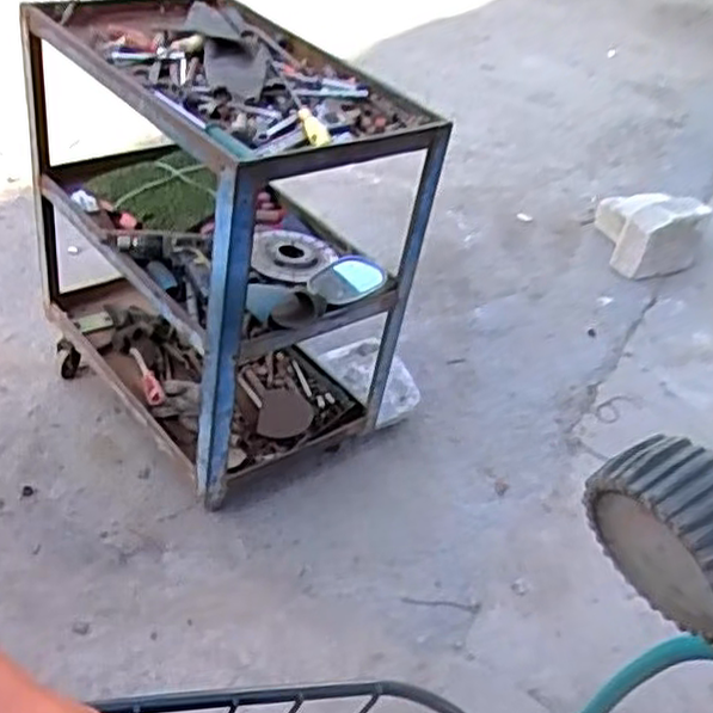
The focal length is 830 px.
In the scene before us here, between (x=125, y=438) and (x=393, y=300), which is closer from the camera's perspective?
(x=393, y=300)

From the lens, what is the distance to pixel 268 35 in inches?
57.71

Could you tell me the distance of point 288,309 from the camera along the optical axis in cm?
132.6

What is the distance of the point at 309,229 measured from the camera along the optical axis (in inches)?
63.39

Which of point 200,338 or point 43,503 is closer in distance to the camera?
point 200,338

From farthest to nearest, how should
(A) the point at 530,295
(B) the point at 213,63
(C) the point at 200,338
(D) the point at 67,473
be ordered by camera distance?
(A) the point at 530,295 → (D) the point at 67,473 → (B) the point at 213,63 → (C) the point at 200,338

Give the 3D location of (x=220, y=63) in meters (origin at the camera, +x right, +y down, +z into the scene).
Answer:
(-0.226, -0.485, 1.376)

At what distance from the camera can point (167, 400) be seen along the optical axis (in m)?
1.587

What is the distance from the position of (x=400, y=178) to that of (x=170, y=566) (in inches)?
69.12

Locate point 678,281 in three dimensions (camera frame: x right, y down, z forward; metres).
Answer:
(0.910, -0.212, 2.378)

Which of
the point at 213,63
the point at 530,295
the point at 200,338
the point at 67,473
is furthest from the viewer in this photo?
the point at 530,295

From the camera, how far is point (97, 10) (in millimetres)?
1480

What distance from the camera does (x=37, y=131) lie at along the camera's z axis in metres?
1.588

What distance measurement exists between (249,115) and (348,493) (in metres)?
0.695

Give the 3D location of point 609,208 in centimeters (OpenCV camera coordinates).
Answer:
(77.4, -45.3, 257.7)

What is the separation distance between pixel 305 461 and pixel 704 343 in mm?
1192

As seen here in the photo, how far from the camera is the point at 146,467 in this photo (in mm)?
1577

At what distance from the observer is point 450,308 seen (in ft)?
7.275

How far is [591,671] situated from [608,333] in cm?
104.7

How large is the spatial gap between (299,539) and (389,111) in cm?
73.7

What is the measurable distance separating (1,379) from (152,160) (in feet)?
1.945

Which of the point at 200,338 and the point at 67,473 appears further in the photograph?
the point at 67,473

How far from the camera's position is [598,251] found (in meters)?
2.450
